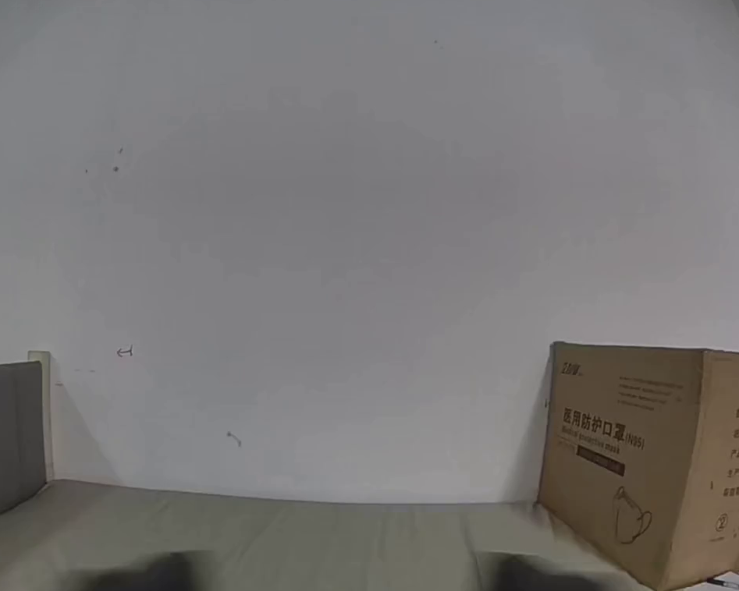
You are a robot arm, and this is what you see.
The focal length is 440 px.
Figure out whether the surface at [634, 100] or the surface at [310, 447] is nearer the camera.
The surface at [310, 447].

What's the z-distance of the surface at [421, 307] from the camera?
1.24 metres.

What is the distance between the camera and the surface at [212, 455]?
1.12 metres.

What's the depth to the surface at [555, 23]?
1.40 metres.

